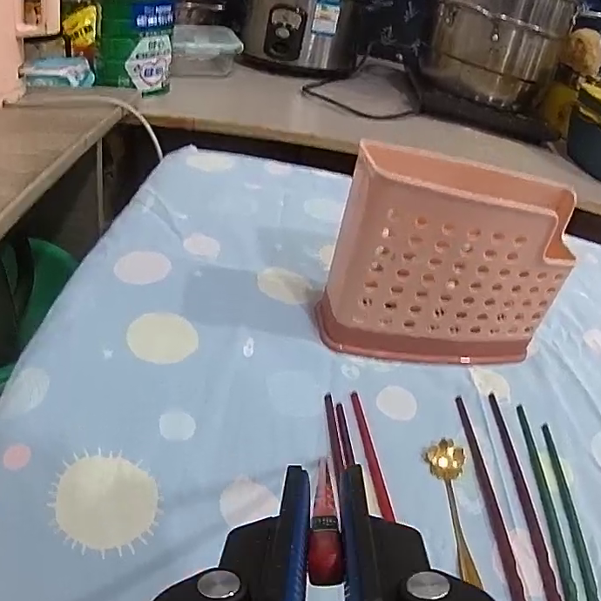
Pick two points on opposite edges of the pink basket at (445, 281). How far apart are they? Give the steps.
True span ≈ 16.0 cm
Edge pixels: (427, 362), (475, 162)
Span in the image = √((475 − 427)² + (362 − 162)²) = 206 px
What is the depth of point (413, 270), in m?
0.363
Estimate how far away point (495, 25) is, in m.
0.770
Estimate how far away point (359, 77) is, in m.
1.022
